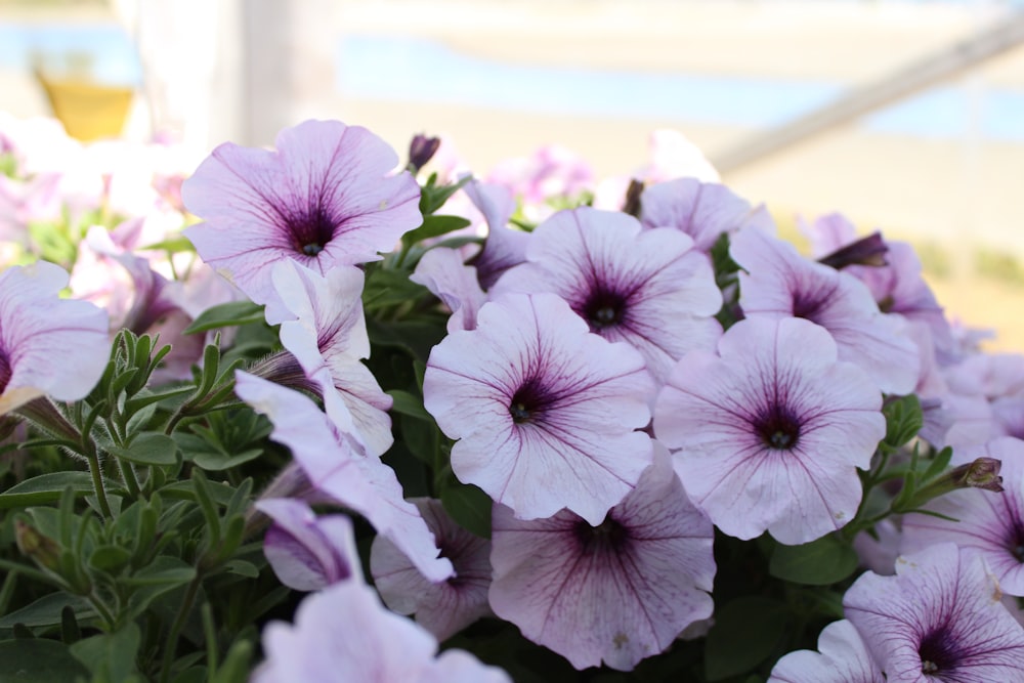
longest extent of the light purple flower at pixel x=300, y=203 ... 6 cm
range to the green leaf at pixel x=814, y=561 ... 43 cm
